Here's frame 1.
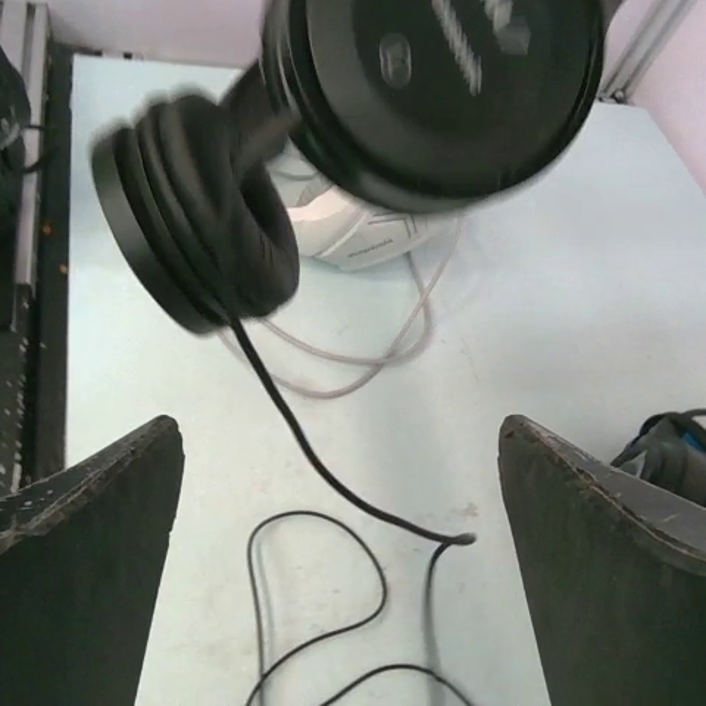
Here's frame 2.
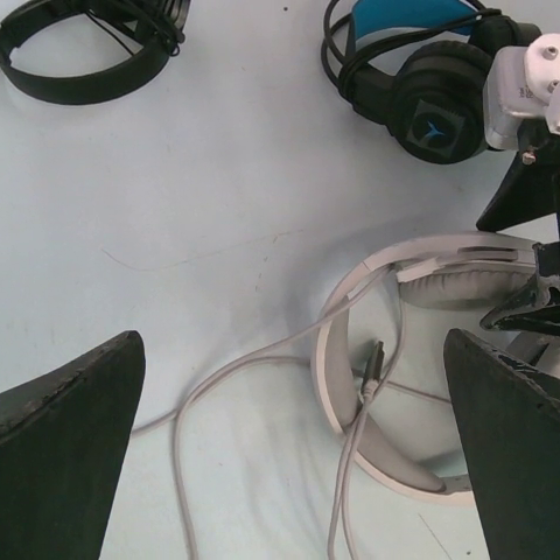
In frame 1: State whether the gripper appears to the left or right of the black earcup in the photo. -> right
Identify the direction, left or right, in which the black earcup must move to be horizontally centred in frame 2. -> left
